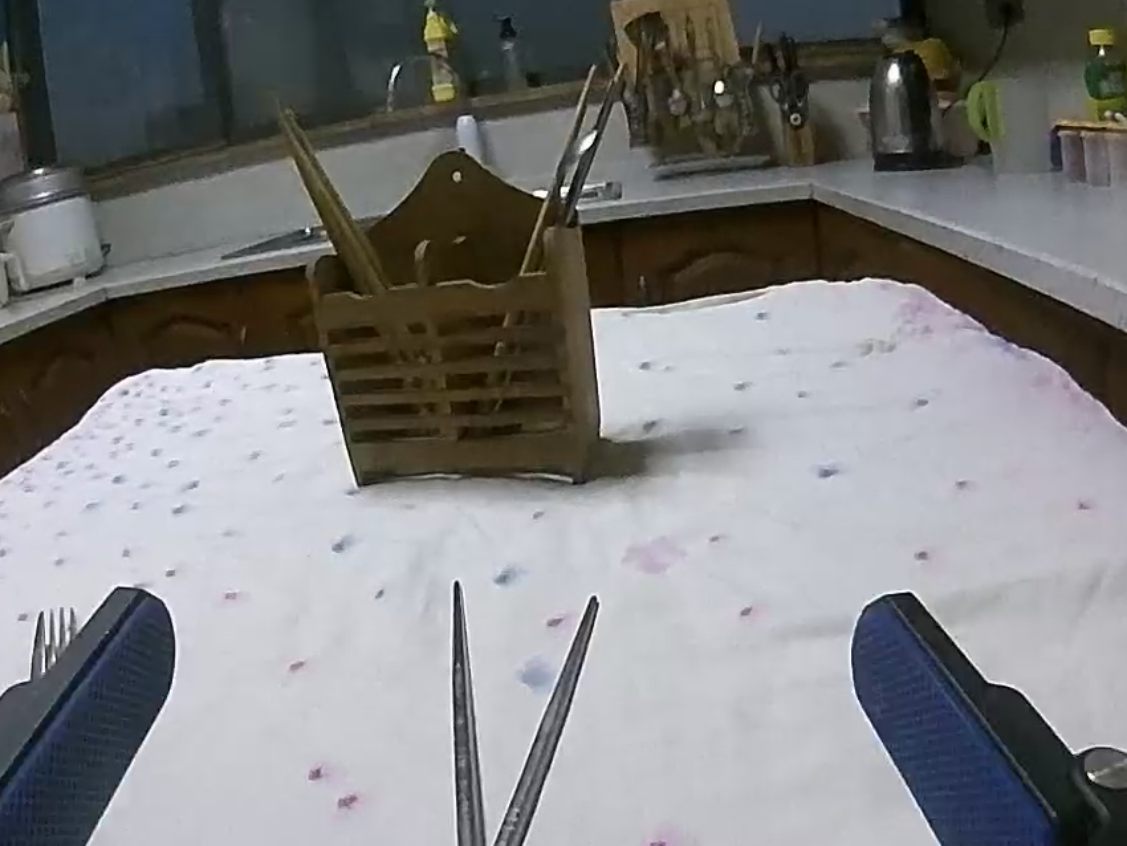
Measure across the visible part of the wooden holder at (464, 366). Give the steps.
Actual span ≈ 19.3 cm
Opposite edges: (437, 158), (466, 473)
Apparent span = sqrt((466 - 437)^2 + (473 - 158)^2) = 316 px
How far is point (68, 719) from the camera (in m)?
0.076
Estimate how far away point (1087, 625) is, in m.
0.228
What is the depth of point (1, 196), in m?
1.746
